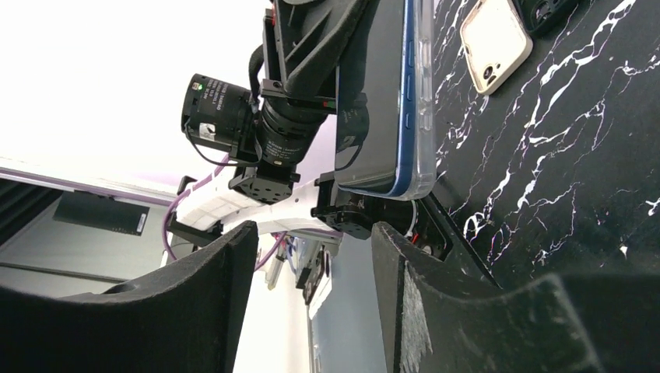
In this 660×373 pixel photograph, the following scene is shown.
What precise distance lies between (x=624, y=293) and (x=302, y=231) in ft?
2.689

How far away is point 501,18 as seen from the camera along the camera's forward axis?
1.316 ft

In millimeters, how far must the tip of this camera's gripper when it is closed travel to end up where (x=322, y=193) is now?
308

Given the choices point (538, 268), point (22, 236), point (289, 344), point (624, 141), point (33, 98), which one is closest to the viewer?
point (624, 141)

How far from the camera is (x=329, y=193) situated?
0.453 metres

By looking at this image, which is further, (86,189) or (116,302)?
(86,189)

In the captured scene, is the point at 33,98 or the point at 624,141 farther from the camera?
the point at 33,98

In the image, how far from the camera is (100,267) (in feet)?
9.352

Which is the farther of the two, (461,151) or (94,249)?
(94,249)

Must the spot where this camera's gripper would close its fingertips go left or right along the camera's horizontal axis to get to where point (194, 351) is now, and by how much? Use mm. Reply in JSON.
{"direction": "left", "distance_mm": 25}

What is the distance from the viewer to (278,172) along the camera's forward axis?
0.356 meters

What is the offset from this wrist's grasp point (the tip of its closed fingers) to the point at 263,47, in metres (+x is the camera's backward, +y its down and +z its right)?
(-0.108, -0.127, -0.044)

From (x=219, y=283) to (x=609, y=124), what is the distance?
0.297 metres

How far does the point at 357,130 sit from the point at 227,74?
1.872 feet

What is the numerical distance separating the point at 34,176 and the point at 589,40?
933mm

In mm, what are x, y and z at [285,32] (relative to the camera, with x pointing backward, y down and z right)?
(-237, -112, -32)

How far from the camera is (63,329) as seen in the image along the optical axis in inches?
1.75

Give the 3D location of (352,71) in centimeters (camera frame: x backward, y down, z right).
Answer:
(-19.0, -6.7, 1.2)

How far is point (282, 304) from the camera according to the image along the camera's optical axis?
1260 mm

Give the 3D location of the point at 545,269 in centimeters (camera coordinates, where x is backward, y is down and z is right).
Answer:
(-27.4, 6.5, 17.7)

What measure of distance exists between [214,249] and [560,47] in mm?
358

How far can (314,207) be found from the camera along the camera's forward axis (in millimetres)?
457

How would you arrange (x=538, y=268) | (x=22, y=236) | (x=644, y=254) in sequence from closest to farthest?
1. (x=644, y=254)
2. (x=538, y=268)
3. (x=22, y=236)

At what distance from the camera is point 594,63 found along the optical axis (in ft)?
0.904

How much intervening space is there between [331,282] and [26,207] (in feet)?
10.699

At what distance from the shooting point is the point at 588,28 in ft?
0.944

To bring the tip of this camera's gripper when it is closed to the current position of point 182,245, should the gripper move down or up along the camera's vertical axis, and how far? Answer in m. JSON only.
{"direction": "down", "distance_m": 0.074}
